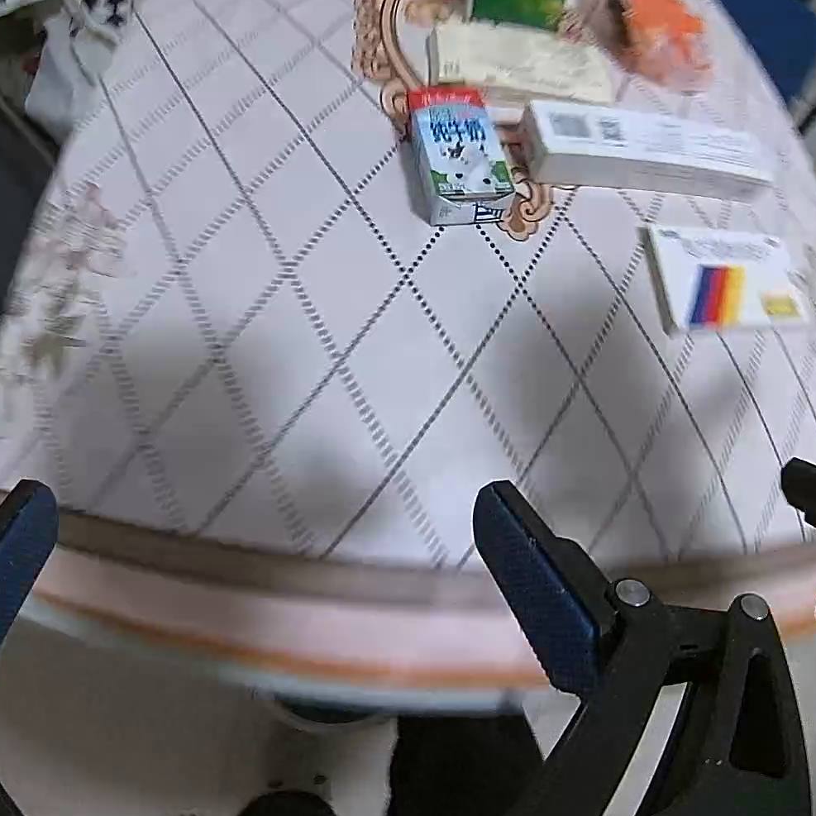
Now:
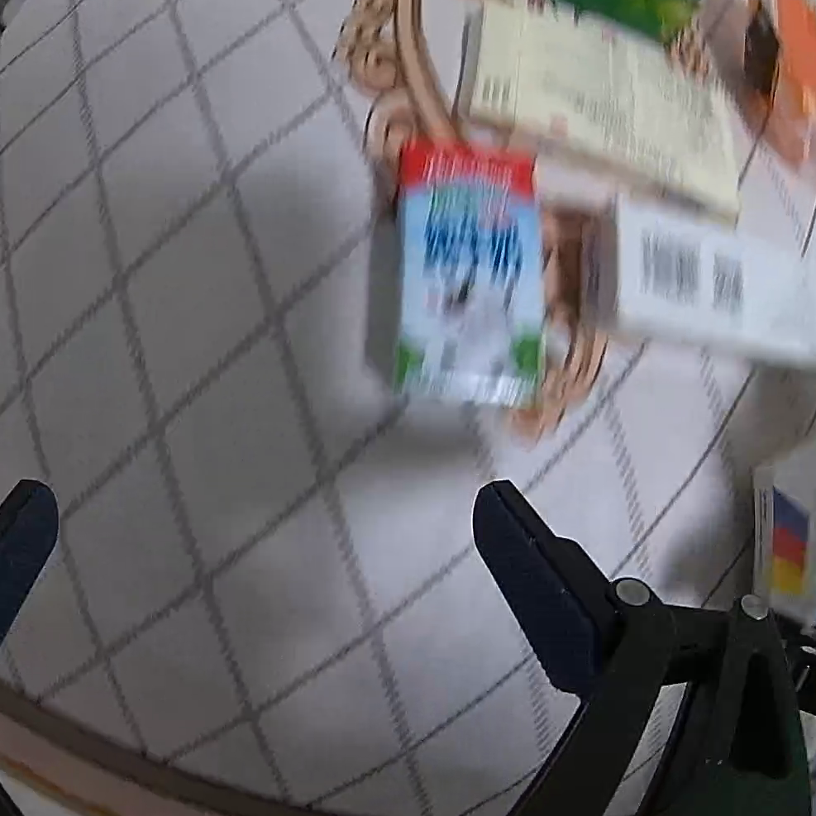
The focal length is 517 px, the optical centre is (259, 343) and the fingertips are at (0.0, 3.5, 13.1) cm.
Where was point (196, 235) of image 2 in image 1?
[293, 164]
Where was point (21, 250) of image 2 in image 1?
[163, 193]
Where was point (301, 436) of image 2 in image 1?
[384, 255]
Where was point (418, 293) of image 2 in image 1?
[434, 149]
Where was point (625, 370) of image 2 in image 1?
[568, 197]
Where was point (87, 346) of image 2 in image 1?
[228, 237]
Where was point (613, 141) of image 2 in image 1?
[525, 82]
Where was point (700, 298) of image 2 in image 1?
[593, 137]
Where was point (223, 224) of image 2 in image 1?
[309, 156]
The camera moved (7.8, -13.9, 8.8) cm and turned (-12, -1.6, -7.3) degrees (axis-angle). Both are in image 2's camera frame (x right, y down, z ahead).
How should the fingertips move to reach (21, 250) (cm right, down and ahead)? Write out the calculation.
In image 1: (163, 193)
Lens distortion: large, but it has little effect on this depth
Without the rotation = (163, 193) rotated by (12, 1.6, 7.3) degrees = (199, 56)
Shift in y = 56 - 250 = -194 px
Pixels from centre = 56 - 343 = -287 px
Depth = (focal length × move down - pixels from centre × move ahead) / shift = (517 × (-13.9) - (-287) × 8.8) / (-194) = (-7186.3 - (-2525.6)) / (-194) = -4660.7 / (-194) = 24.0 cm
Right of the camera ≈ -12.1 cm
Down from the camera ≈ -4.7 cm
From the fingertips = (right, down, depth) - fingertips = (-12.1, -4.7, 24.0) - (0.0, 3.5, 13.1) = (-12.1, -8.2, 10.9) cm
If I closed now, would that point be between the fingertips? no
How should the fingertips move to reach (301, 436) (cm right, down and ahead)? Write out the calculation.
In image 1: (384, 255)
Lens distortion: small
Without the rotation = (384, 255) rotated by (12, 1.6, 7.3) degrees = (425, 156)
Shift in y = 156 - 436 = -280 px
Pixels from centre = 156 - 343 = -187 px
Depth = (focal length × move down - pixels from centre × move ahead) / shift = (517 × (-13.9) - (-187) × 8.8) / (-280) = (-7186.3 - (-1645.6)) / (-280) = -5540.7 / (-280) = 19.8 cm
Right of the camera = (x - centre x) × depth / focal length = (301 - 259) × 19.8 / 517 = 1.6 cm
Down from the camera = (y - centre y) × depth / focal length = (436 - 343) × 19.8 / 517 = 3.6 cm
From the fingertips = (right, down, depth) - fingertips = (1.6, 3.6, 19.8) - (0.0, 3.5, 13.1) = (1.6, 0.1, 6.7) cm
If I closed now, would that point be between the fingertips? no
